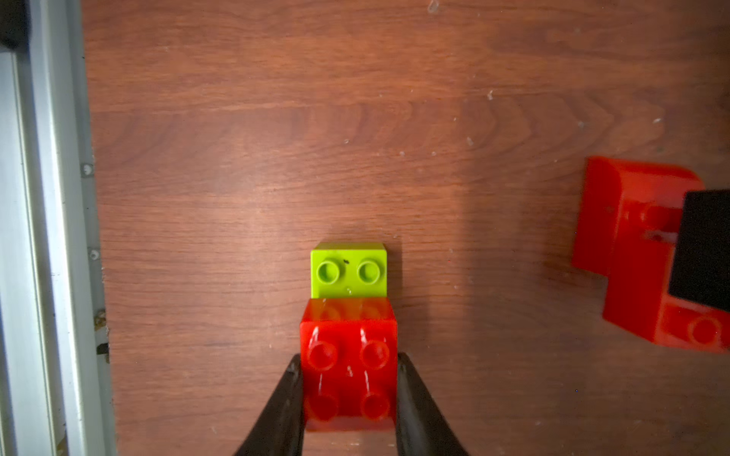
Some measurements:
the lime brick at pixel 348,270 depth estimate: 10.3 cm.
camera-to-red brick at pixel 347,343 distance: 8.3 cm.
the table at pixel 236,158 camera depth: 12.4 cm.
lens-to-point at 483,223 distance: 12.0 cm.
